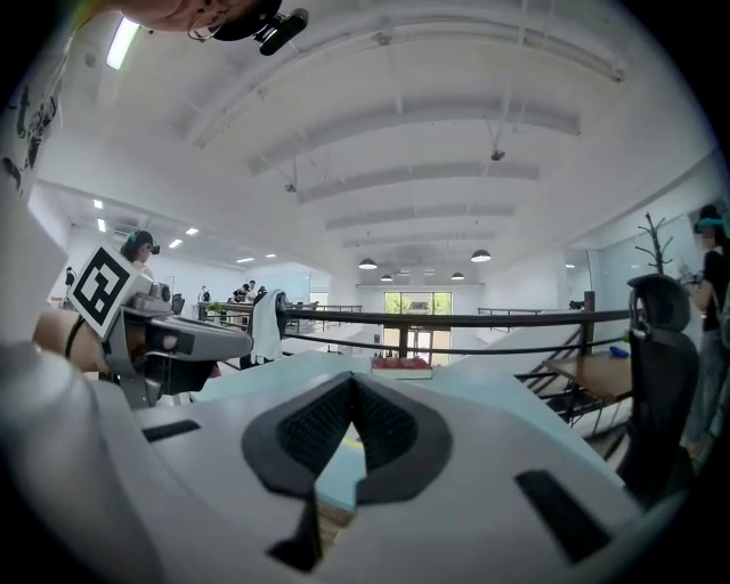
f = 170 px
How far does the closed red book at (402, 368) lie from the point of view of this shot?

~2.4 feet

Taking depth into account, what's the distance between the closed red book at (402, 368) and the spot at (392, 308)?

~17.8 feet

How far back from the lens is the spot at (392, 308)?

~19.8 feet

If I'm looking through this camera, how far away is the spot at (427, 301)?

~19.9 feet

Compute the norm of the vector from the spot at (428, 276) to the spot at (257, 145).

~20.2 feet

Judging by depth only, is the spot at (355, 152) nearer to the viewer than the spot at (431, 220)?

yes

distance from camera to the spot at (469, 265)?

~19.5 feet

